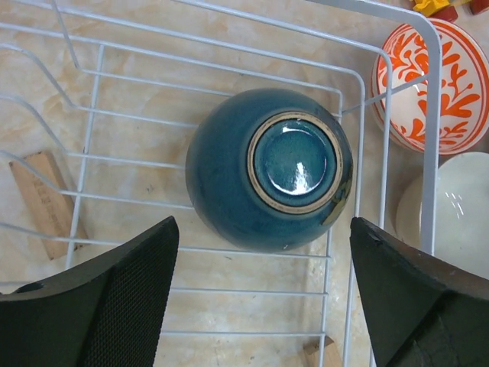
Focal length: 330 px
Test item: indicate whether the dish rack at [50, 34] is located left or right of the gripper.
left

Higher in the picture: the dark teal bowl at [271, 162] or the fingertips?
the dark teal bowl at [271, 162]

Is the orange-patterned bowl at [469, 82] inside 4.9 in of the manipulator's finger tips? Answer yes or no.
no

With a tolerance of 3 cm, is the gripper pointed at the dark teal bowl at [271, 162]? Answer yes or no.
yes

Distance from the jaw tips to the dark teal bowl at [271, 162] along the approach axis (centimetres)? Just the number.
5.1

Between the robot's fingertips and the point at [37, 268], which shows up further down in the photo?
the point at [37, 268]

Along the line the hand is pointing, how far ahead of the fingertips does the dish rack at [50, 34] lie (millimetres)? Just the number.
171

